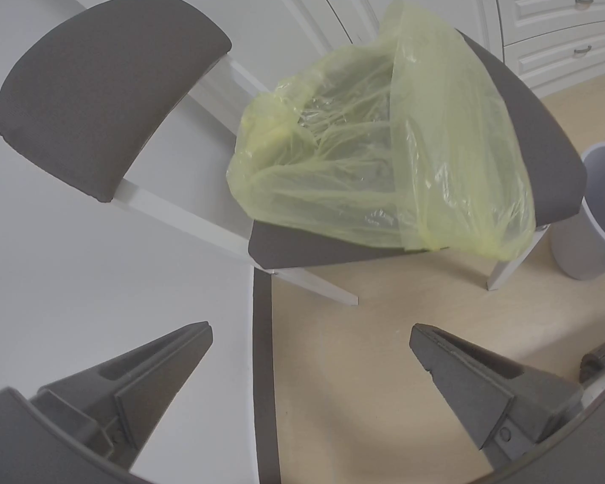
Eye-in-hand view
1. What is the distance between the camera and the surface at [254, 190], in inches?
6.7 inches
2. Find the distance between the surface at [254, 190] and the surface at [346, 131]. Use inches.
4.9 inches
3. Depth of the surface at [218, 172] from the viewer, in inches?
30.9 inches
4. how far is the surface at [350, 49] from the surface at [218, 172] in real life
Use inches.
26.4 inches
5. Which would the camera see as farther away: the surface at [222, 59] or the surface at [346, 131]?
the surface at [222, 59]
